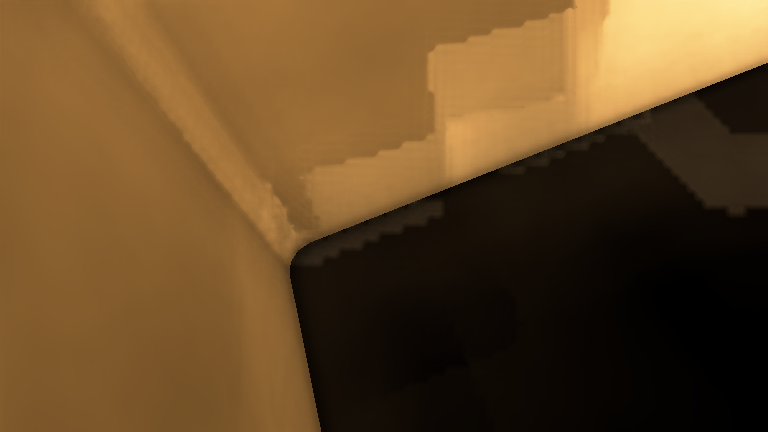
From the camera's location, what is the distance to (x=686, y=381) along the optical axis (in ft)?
0.48

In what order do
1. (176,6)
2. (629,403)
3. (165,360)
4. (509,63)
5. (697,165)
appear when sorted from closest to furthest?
(165,360) < (176,6) < (629,403) < (509,63) < (697,165)

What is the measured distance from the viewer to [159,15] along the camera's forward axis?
12.2 cm

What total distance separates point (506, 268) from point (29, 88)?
15.4 cm

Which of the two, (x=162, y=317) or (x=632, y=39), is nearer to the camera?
(x=162, y=317)

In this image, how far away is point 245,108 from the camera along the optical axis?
0.15 m

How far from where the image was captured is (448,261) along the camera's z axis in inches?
7.46

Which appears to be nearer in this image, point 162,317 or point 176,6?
point 162,317

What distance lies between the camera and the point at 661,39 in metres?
0.18

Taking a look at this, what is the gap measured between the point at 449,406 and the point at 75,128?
133 millimetres

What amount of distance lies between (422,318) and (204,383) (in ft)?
0.31

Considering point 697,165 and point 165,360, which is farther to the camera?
point 697,165

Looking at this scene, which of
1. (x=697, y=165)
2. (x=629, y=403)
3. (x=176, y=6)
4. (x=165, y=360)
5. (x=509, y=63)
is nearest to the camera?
(x=165, y=360)

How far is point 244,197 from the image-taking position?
0.17 m

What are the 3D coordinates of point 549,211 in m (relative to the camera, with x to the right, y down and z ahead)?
(0.067, -0.002, 0.192)

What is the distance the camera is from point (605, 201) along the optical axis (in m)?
0.19

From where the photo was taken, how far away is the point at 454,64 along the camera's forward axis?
16.1 cm

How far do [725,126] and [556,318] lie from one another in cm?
11.3

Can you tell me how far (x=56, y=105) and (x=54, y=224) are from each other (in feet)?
0.09

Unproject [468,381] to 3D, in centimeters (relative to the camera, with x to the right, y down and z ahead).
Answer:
(2.9, 5.6, 16.1)

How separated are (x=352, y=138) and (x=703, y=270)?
0.13m

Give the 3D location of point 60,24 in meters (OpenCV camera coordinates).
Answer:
(-0.067, -0.040, 0.098)

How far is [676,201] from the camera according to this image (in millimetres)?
182
